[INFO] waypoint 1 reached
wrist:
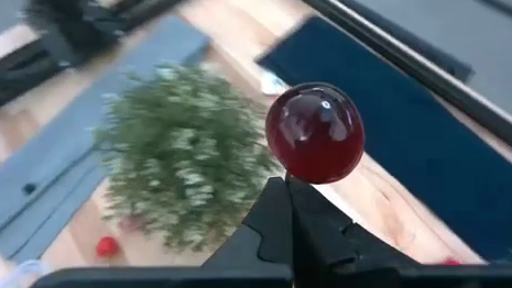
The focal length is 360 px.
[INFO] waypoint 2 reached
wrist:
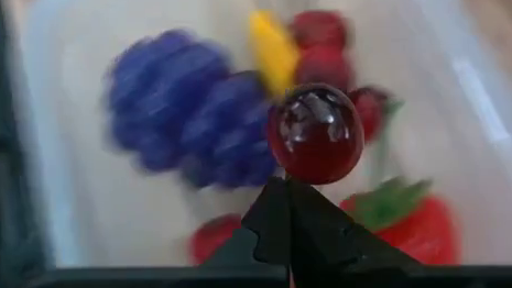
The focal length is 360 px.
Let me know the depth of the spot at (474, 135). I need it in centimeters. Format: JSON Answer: {"answer_cm": 13.1}
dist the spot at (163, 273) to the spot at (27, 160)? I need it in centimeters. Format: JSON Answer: {"answer_cm": 15.8}
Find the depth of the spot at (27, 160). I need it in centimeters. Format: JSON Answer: {"answer_cm": 16.1}
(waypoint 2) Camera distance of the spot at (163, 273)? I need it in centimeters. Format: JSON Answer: {"answer_cm": 3.6}
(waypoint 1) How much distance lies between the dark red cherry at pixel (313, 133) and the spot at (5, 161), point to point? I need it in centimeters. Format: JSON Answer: {"answer_cm": 58.0}
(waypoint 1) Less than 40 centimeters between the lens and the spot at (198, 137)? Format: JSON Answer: {"answer": true}
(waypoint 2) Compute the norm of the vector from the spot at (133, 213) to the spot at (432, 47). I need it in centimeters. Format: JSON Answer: {"answer_cm": 13.6}
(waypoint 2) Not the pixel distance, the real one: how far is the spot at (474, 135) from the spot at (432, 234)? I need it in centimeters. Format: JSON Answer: {"answer_cm": 5.6}
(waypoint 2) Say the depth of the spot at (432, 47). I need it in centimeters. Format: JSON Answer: {"answer_cm": 13.7}
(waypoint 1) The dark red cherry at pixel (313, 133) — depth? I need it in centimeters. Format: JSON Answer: {"answer_cm": 9.6}
